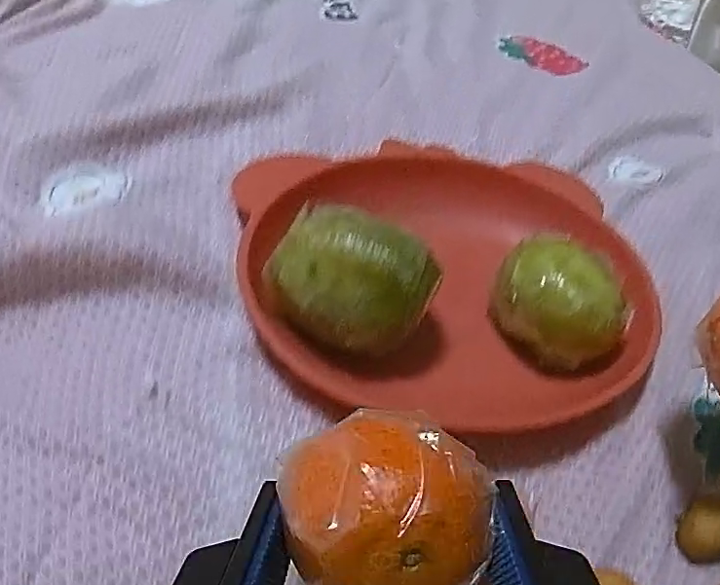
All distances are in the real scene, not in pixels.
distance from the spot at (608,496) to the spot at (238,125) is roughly twenty-one centimetres
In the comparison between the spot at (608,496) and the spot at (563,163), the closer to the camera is the spot at (608,496).
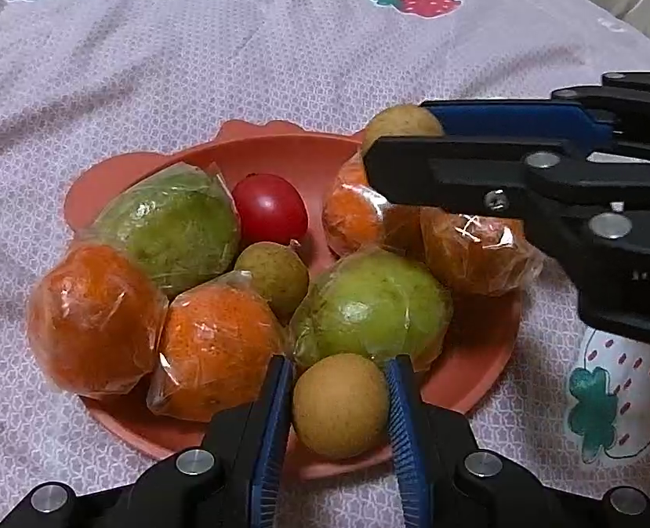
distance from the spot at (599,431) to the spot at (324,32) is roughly twenty-five centimetres
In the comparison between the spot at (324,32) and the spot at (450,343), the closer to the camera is the spot at (450,343).
